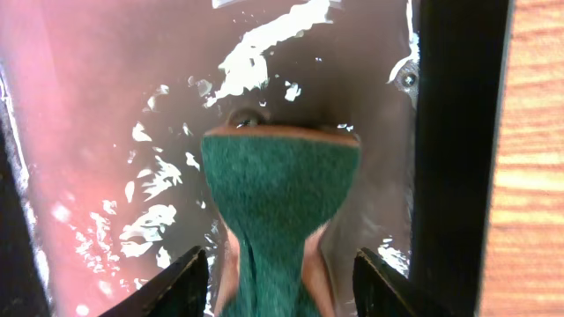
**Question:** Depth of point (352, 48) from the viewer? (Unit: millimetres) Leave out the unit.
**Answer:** 111

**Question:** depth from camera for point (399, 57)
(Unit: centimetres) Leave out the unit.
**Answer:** 11.1

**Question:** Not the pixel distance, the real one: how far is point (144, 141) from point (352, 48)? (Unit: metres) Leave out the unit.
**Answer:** 0.094

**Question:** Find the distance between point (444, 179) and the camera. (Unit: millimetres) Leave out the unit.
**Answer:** 103

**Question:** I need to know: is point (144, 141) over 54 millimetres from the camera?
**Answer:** yes

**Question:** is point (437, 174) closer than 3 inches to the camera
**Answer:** no

